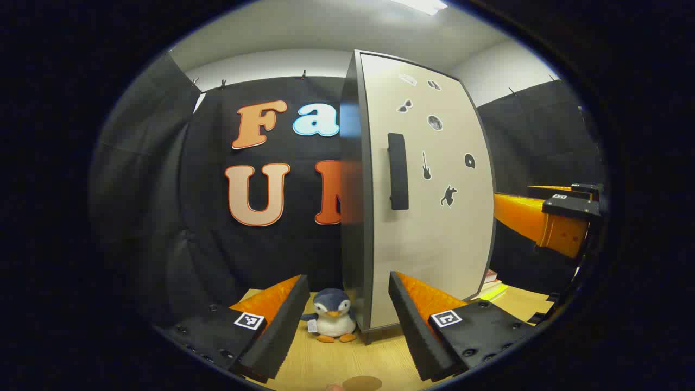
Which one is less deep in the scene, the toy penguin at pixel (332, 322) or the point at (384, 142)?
point at (384, 142)
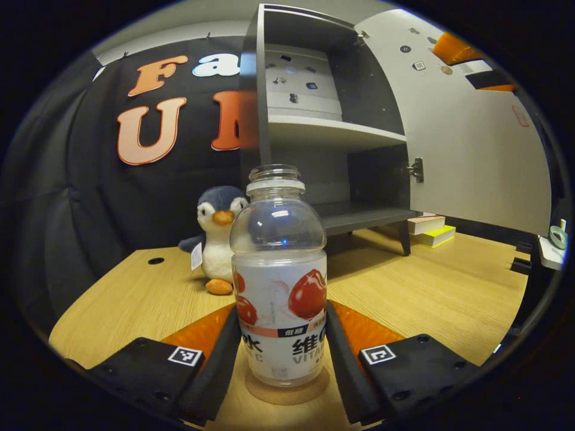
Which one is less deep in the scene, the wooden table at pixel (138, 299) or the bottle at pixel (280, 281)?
bottle
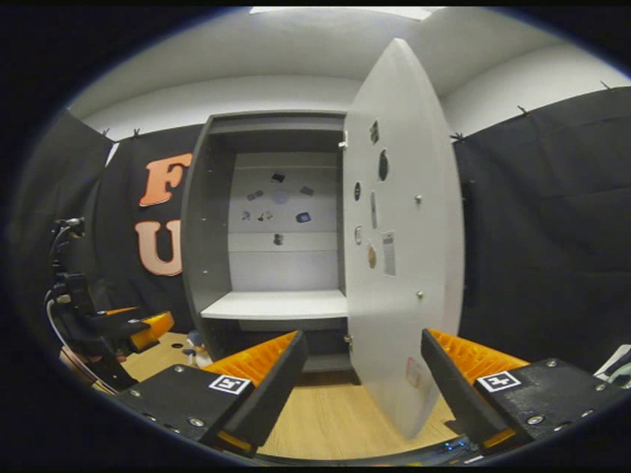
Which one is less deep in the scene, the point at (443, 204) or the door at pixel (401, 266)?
point at (443, 204)
